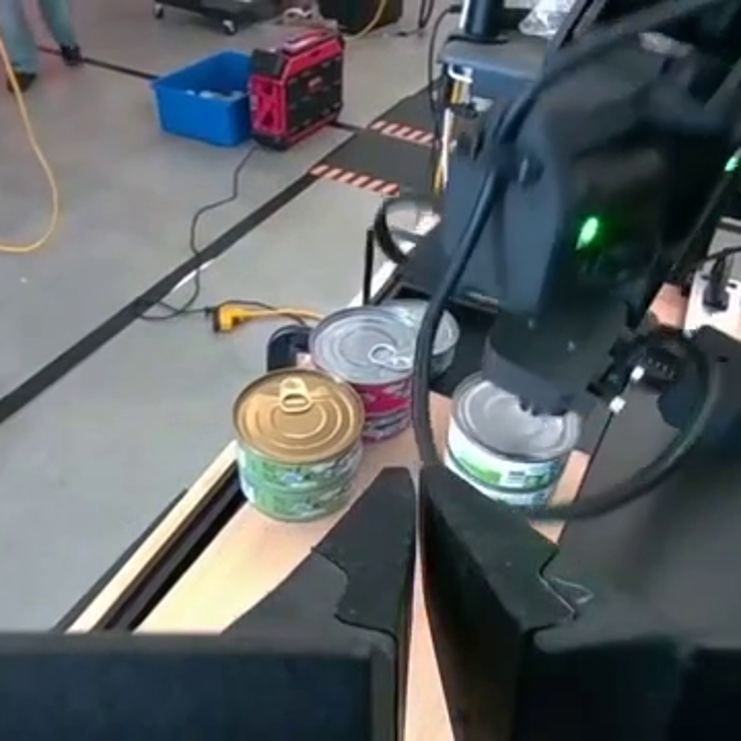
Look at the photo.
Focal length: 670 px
**depth from camera for the red-labelled tin at 381,365
Answer in m.**
0.475 meters.

**What is the direct line distance between the gold-lidded tin at 299,441 and the red-labelled tin at 381,365 (m)?**
0.094 meters.

**How much jaw opening does the gold-lidded tin at 299,441 require (m)?**
0.074 meters.

**What's the depth of the gold-lidded tin at 299,441 in this frame (m)?**
0.415 meters.

